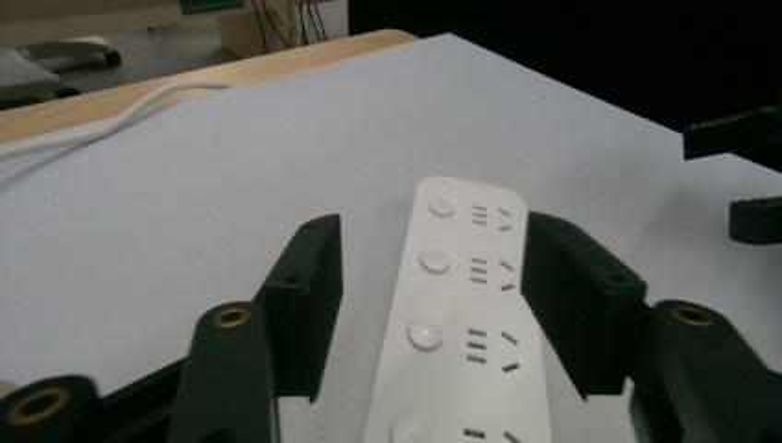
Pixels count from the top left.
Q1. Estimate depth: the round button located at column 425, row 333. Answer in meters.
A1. approximately 0.167 meters

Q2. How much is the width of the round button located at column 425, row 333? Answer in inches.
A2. approximately 0.5 inches

